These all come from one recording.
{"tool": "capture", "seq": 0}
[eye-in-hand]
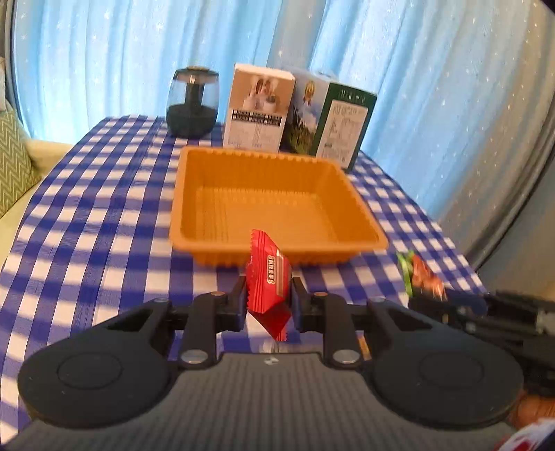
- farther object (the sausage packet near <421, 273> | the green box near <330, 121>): the green box
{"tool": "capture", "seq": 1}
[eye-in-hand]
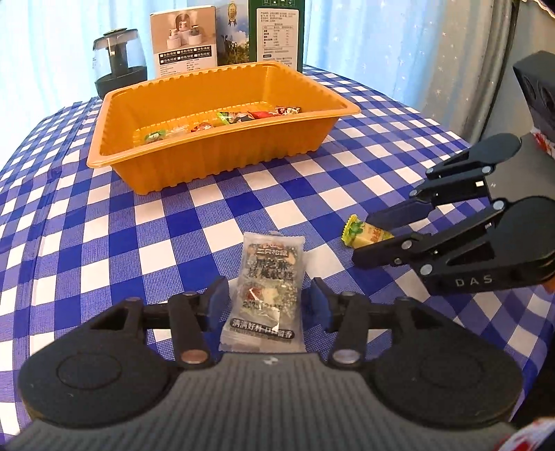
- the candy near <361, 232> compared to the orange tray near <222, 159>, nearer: the candy
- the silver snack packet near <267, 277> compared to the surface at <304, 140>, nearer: the silver snack packet near <267, 277>
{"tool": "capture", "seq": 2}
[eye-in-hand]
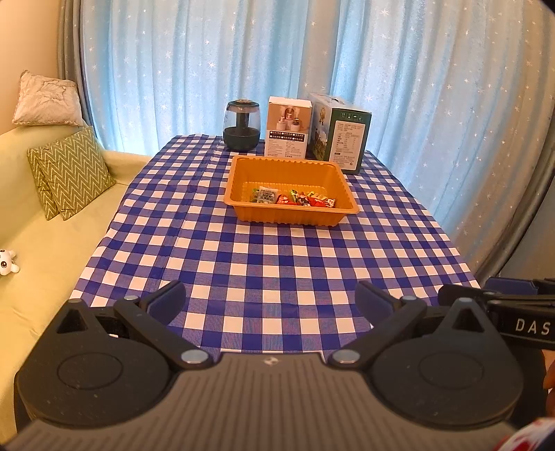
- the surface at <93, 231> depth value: 0.941 m
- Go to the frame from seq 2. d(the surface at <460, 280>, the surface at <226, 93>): 1.084 m
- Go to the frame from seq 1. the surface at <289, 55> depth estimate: 0.455 m
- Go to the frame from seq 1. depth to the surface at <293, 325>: 0.131 m
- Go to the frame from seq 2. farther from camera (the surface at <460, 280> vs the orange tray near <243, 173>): the orange tray near <243, 173>
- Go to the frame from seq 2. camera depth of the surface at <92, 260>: 0.399 m
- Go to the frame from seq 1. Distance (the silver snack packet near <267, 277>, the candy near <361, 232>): 0.086 m
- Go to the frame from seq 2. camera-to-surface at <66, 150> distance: 0.946 m
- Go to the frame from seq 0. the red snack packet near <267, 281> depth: 0.134 m
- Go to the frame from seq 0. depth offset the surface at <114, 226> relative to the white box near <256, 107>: -0.213 m
